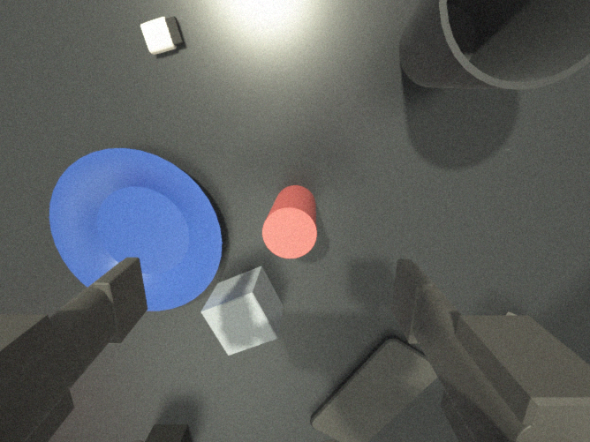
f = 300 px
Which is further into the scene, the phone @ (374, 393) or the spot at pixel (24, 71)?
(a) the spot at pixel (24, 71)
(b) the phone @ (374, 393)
b
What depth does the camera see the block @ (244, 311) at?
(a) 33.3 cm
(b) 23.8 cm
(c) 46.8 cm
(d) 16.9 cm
b
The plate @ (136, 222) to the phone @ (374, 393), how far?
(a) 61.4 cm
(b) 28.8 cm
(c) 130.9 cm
b
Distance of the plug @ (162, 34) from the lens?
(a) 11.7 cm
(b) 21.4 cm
b
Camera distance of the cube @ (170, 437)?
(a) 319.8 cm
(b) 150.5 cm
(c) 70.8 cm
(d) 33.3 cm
d
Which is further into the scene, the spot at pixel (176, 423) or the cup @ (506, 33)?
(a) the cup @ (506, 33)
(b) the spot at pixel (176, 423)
b
